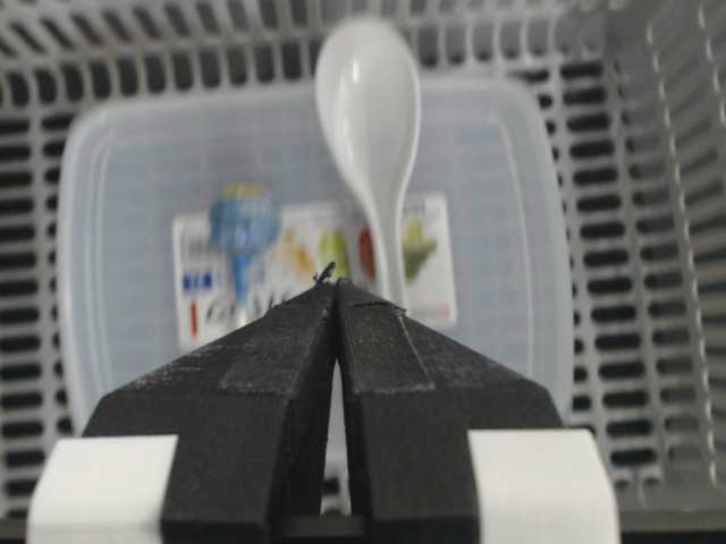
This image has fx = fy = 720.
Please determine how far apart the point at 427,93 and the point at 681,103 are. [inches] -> 5 in
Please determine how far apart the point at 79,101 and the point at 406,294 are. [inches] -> 9 in
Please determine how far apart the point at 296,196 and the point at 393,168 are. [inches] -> 2 in
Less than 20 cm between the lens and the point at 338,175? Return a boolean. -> False
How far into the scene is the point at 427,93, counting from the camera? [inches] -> 12 in
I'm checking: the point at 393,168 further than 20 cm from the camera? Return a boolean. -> True
